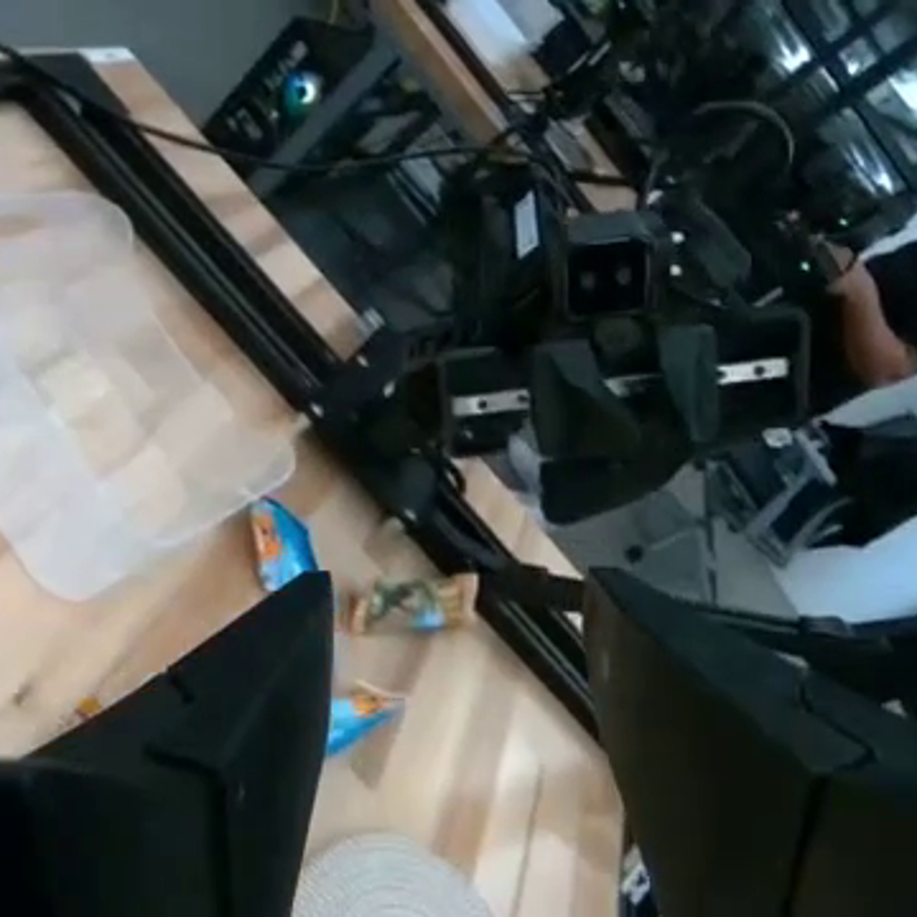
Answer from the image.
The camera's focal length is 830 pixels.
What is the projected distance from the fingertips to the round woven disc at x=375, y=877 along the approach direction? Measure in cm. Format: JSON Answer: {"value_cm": 24.9}
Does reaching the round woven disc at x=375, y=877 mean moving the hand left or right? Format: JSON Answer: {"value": "left"}
